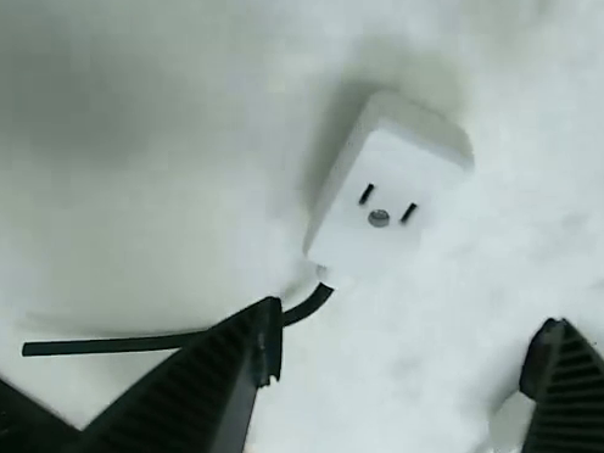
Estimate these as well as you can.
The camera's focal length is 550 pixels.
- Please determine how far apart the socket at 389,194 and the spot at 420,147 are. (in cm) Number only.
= 1.4
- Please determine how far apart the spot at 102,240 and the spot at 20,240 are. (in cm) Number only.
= 2.9
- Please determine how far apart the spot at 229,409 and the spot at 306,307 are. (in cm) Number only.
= 7.9
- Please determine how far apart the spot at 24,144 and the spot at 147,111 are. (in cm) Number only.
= 4.1
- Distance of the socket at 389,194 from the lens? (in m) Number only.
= 0.137
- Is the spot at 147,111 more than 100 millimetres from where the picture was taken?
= Yes
